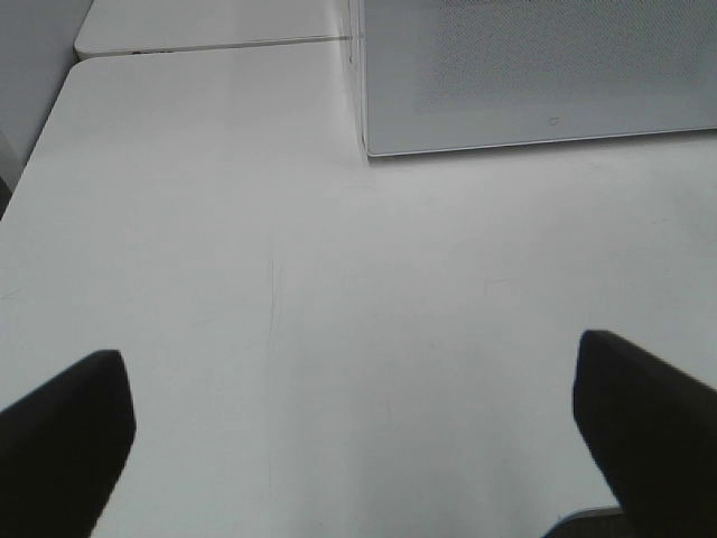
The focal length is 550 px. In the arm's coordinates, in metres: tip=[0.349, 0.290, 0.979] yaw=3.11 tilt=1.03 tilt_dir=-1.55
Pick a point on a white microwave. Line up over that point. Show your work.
White microwave: pixel (537, 79)
Going straight down, the gripper lands: below the picture
Gap right in the picture ≈ 0.151 m
Gap up in the picture ≈ 0.372 m
Picture right, in the arm's axes = (cos(yaw), sin(yaw)) = (cos(3.11), sin(3.11)) = (-1.000, 0.032)
Picture up, in the arm's axes = (-sin(yaw), cos(yaw)) = (-0.032, -1.000)
Move = gap right · picture right + gap up · picture up = 0.151 · (-1.000, 0.032) + 0.372 · (-0.032, -1.000) = (-0.163, -0.367) m
Goal = tip + move = (0.349, 0.290) + (-0.163, -0.367) = (0.186, -0.077) m
Distance to move = √((-0.163)² + (-0.367)²) = 0.402 m
Lined up already (within 0.02 m)? 0.402 ≥ 0.02, so no
